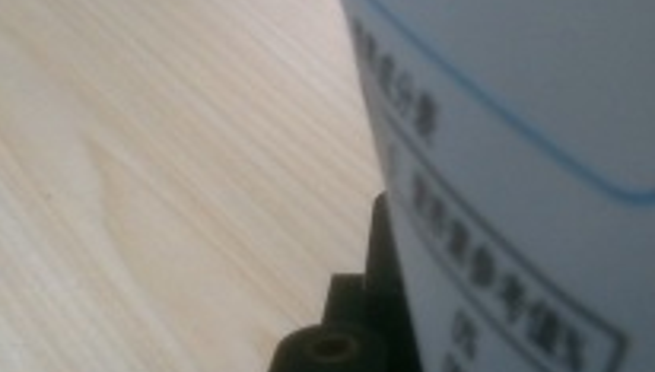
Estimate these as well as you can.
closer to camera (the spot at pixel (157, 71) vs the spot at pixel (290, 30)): The spot at pixel (157, 71).
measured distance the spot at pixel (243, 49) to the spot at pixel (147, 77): 5cm.
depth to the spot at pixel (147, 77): 26cm.
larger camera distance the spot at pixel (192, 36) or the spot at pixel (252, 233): The spot at pixel (192, 36).
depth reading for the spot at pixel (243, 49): 30cm.
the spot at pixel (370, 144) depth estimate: 28cm.
